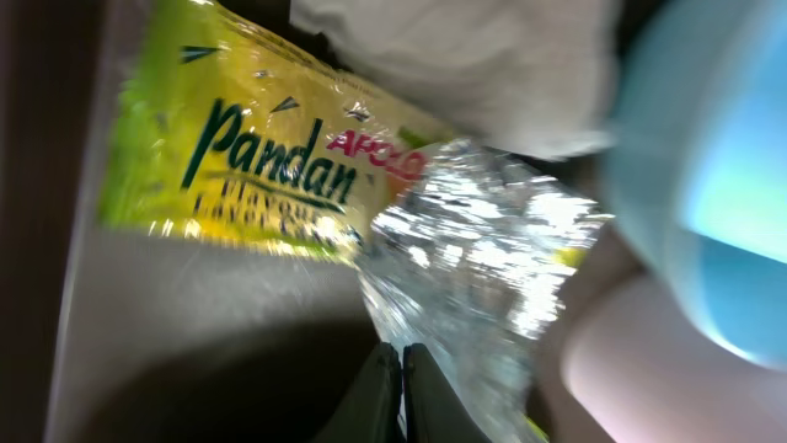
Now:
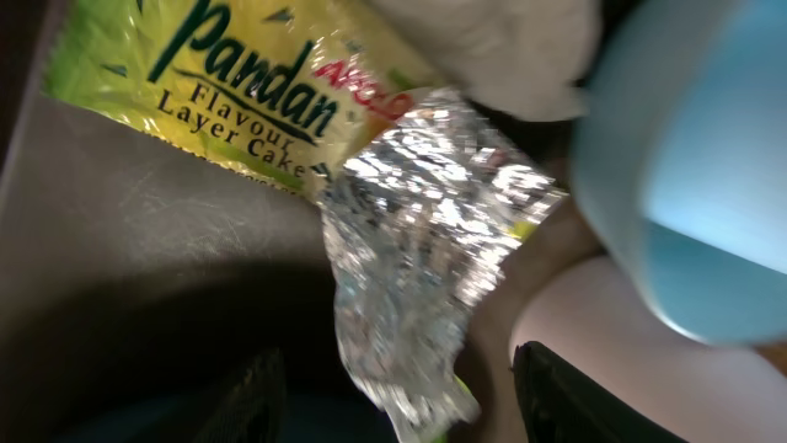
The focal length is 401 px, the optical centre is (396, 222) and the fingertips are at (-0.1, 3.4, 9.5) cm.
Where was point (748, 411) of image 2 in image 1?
out of view
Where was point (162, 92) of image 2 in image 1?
[196, 195]
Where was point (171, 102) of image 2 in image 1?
[205, 202]
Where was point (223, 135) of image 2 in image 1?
[255, 219]
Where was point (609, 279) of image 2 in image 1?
[654, 299]
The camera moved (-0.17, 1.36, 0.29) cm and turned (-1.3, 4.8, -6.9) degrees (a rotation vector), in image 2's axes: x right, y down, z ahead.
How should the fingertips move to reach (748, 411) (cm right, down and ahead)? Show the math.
Match in image 1: out of view, so can't triangulate
Depth by eye ≈ 10.4 cm
Right of the camera = (x - centre x) · depth / focal length = (748 - 396) · 10.4 / 401 = 9.1 cm
Down from the camera = (y - centre y) · depth / focal length = (411 - 222) · 10.4 / 401 = 4.9 cm
From the fingertips = (right, down, depth) - fingertips = (9.1, 4.9, 10.4) - (-0.1, 3.4, 9.5) = (9.2, 1.5, 0.9) cm
If I closed now, would that point be between the fingertips? no
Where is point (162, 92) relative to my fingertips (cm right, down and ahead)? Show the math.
Match in image 1: (196, 195)
Lens distortion: small
Corrected for the turn = (196, 195) rotated by (1.3, -4.8, 6.9) degrees = (157, 157)
Shift in y = 157 - 92 = 65 px
Pixels from centre = 157 - 222 = -65 px
Depth = (focal length · move down - pixels from centre · move ahead) / shift = (401 · 1.36 - (-65) · 0.29) / 65 = (545.36 - (-18.85)) / 65 = 564.21 / 65 = 8.7 cm
Right of the camera = (x - centre x) · depth / focal length = (162 - 396) · 8.7 / 401 = -5.1 cm
Down from the camera = (y - centre y) · depth / focal length = (92 - 222) · 8.7 / 401 = -2.8 cm
From the fingertips = (right, down, depth) - fingertips = (-5.1, -2.8, 8.7) - (-0.1, 3.4, 9.5) = (-5.0, -6.2, -0.8) cm
If I closed now, would that point be between the fingertips? no
